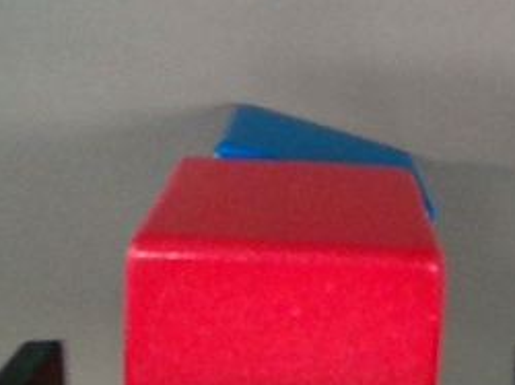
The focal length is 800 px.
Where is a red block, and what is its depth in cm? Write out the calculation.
Location: (285, 334)
Endpoints: (126, 338), (435, 348)
Size in pixels = √((435 − 126)² + (348 − 338)²) = 309 px
Physical size ≈ 4.9 cm
Distance from the camera = focal length × physical size / size in pixels = 800 × 4.9 / 309 = 12.7 cm
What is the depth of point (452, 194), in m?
0.22
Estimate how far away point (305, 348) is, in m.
0.13
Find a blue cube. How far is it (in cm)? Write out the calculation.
Location: (316, 138)
Endpoints: (225, 129), (416, 170)
Size in pixels = √((416 − 225)² + (170 − 129)²) = 195 px
Physical size ≈ 5.2 cm
Distance from the camera = focal length × physical size / size in pixels = 800 × 5.2 / 195 = 21.3 cm
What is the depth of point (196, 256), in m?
0.12
